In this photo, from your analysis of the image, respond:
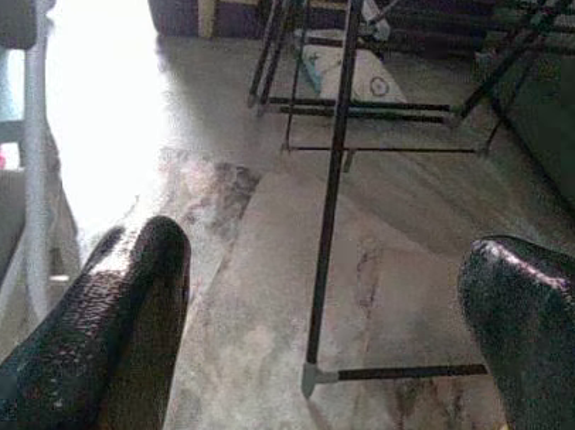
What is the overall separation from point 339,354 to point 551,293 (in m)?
0.903

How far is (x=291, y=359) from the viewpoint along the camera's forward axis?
0.929 m

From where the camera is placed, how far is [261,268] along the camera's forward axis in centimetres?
106.2

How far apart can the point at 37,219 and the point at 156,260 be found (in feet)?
1.637

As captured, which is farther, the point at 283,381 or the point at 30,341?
the point at 283,381

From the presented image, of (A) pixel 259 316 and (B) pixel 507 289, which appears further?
(A) pixel 259 316

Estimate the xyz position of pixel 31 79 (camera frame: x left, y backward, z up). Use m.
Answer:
(0.223, -0.504, 0.118)

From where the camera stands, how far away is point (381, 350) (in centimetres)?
96.9

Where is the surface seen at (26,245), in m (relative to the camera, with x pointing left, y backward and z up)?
(0.243, -0.538, -0.028)

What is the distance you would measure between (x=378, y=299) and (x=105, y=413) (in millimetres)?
1014

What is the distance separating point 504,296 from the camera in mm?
87

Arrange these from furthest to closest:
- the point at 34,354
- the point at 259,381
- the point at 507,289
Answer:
1. the point at 259,381
2. the point at 507,289
3. the point at 34,354

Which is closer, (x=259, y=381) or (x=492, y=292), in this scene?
(x=492, y=292)

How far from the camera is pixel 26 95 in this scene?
0.509m

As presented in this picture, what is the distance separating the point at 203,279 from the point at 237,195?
0.782ft

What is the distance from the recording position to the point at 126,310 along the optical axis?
0.229 ft

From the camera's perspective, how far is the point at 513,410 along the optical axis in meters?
0.083

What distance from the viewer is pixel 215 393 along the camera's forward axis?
866 mm

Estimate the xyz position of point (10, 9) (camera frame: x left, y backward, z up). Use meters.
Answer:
(0.230, -0.479, 0.171)

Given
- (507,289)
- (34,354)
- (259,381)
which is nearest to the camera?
(34,354)

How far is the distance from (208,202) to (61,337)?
1117 mm

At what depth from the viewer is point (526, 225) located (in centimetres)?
127.3

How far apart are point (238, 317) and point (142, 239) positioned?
90.6 centimetres
